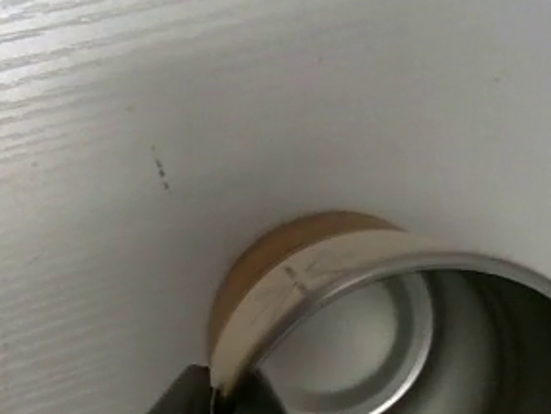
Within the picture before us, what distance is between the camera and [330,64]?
201 millimetres

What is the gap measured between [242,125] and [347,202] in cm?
3.6

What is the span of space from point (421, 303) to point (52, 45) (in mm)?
113

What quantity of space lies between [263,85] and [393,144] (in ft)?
0.13

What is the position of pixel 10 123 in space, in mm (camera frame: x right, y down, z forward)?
(-65, -20, 186)

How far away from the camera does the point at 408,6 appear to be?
203mm

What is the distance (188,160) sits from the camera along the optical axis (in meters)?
0.20

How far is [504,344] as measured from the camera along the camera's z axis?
0.584 ft

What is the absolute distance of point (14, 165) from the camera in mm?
188

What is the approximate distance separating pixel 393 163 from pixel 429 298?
0.04 metres

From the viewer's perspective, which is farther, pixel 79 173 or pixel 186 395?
pixel 79 173

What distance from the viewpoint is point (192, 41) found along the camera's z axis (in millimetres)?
193

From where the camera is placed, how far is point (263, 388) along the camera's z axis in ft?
0.41

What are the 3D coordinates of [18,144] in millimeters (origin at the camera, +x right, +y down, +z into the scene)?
(-64, -15, 188)

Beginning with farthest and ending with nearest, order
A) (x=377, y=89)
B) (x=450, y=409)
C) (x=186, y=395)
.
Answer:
(x=377, y=89), (x=450, y=409), (x=186, y=395)

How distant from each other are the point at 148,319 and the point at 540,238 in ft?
0.38

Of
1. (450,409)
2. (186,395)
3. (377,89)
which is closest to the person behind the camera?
(186,395)

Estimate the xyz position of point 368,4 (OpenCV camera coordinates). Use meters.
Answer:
(0.024, -0.051, 0.201)

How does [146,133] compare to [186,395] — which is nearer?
[186,395]

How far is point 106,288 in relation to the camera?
19.8 cm

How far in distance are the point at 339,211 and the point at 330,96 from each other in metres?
0.03

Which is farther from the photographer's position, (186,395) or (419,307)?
(419,307)

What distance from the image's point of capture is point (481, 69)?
0.21m
